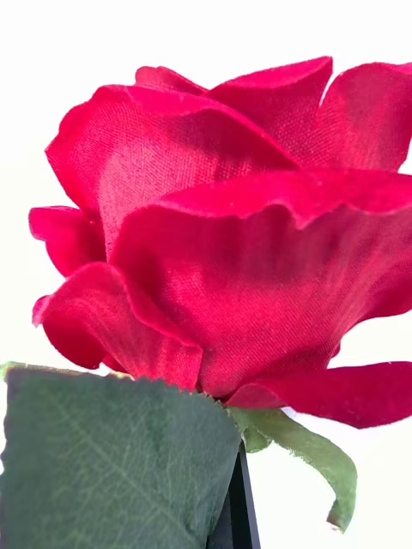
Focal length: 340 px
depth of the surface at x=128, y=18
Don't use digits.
one hundred twenty-nine millimetres

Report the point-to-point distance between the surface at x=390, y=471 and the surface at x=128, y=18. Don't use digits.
one hundred eighty-seven millimetres

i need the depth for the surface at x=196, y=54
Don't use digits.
one hundred twenty-four millimetres

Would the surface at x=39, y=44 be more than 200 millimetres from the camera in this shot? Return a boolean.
false

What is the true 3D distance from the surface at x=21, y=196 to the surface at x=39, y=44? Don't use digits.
sixty-three millimetres

